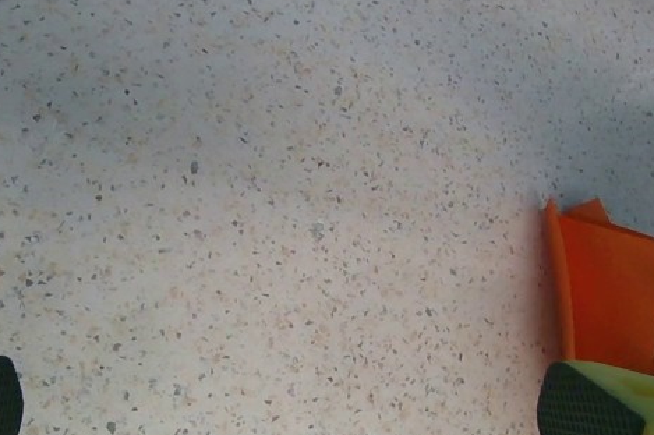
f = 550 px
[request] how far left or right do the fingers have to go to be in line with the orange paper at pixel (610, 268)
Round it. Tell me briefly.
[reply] I'd say 18 centimetres to the right.
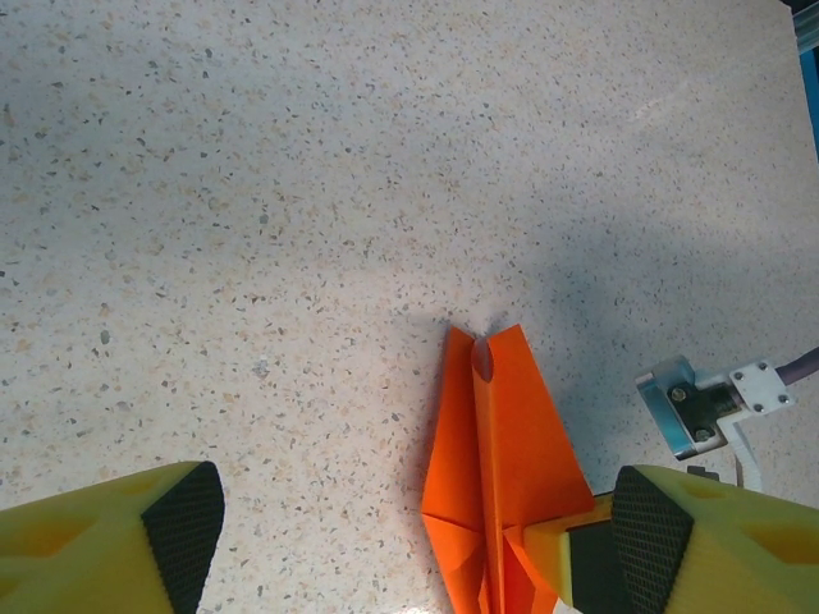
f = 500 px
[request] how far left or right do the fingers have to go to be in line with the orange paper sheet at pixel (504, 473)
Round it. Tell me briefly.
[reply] I'd say 5 centimetres to the right.
